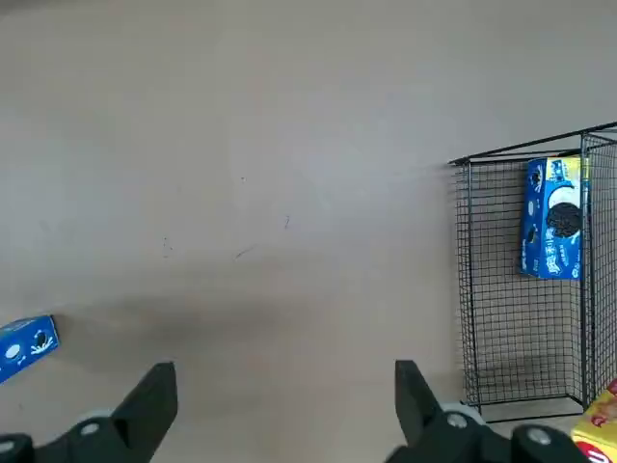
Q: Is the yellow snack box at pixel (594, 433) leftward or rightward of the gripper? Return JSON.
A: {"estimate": "right"}
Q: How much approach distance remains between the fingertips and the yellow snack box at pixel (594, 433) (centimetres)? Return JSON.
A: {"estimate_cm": 17.5}
